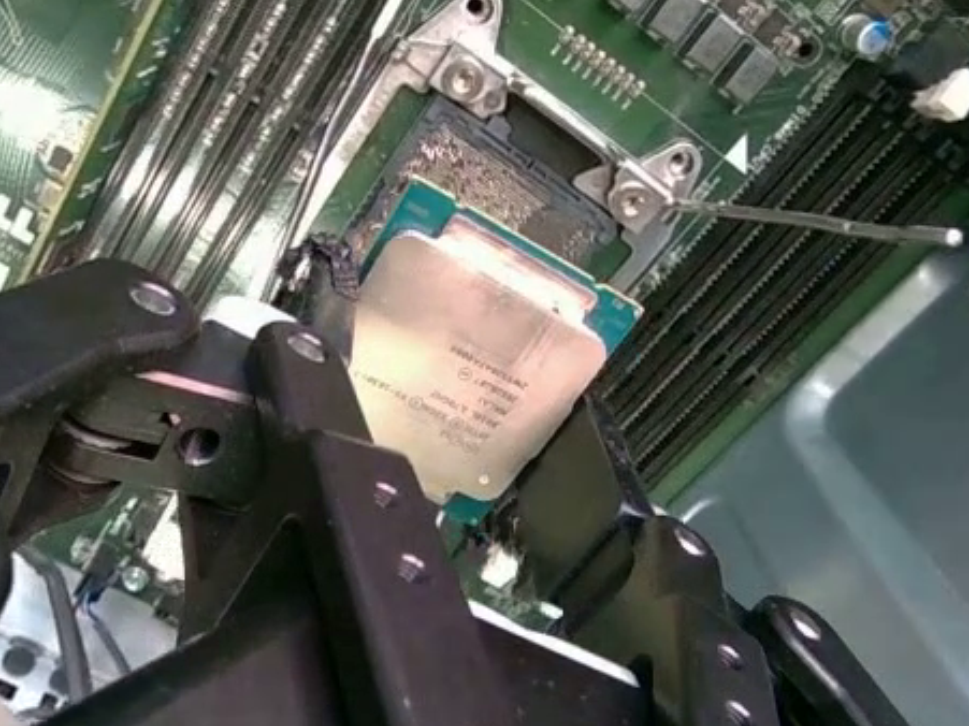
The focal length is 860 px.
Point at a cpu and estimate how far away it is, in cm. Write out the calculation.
Position in the image: (482, 366)
Opposite edges: (357, 293), (563, 417)
Size in pixels = sqrt((563 - 357)^2 + (417 - 293)^2) = 240 px
Real size: about 4.3 cm
Depth = focal length * real size / size in pixels = 860 * 4.3 / 240 = 15.4 cm
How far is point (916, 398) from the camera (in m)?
0.187
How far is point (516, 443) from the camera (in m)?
0.157
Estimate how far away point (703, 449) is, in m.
0.226
